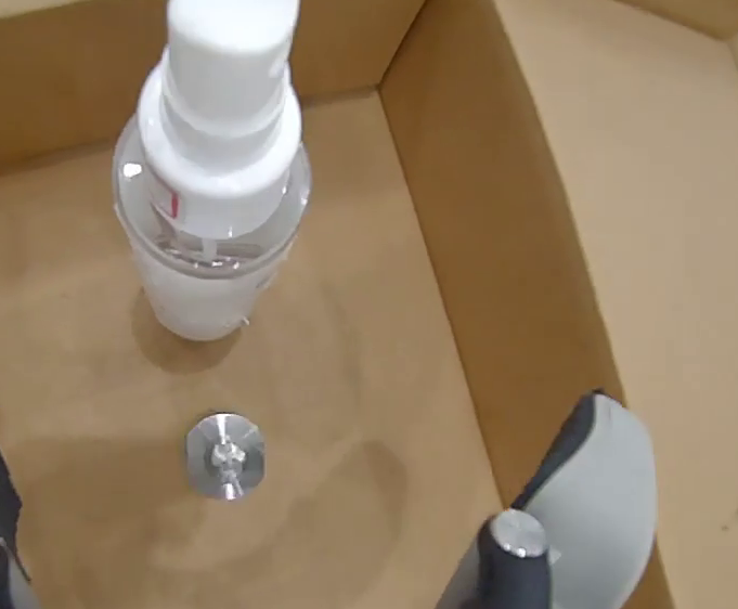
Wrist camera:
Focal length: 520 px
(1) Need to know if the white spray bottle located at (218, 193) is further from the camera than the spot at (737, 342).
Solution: No
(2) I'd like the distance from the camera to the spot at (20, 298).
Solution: Estimated at 16.8 cm.
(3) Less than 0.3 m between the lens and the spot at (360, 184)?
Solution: Yes
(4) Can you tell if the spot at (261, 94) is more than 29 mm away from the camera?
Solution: Yes
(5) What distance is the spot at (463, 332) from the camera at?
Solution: 21.6 cm from the camera.
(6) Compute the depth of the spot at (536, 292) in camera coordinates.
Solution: I'd say 18.1 cm.
